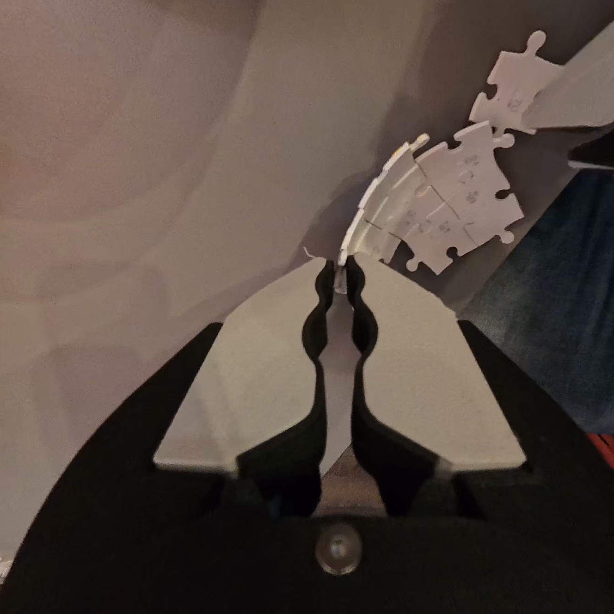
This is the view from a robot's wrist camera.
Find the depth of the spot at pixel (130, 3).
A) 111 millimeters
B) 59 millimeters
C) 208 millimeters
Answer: A) 111 millimeters
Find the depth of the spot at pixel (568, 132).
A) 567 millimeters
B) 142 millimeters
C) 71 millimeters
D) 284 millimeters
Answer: B) 142 millimeters
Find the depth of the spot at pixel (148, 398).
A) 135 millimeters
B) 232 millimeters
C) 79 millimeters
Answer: C) 79 millimeters
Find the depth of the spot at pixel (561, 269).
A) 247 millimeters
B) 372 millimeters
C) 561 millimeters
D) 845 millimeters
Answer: A) 247 millimeters
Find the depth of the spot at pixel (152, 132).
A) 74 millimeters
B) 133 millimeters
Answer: B) 133 millimeters
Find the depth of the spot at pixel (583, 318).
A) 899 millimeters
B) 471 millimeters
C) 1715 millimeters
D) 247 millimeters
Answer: D) 247 millimeters
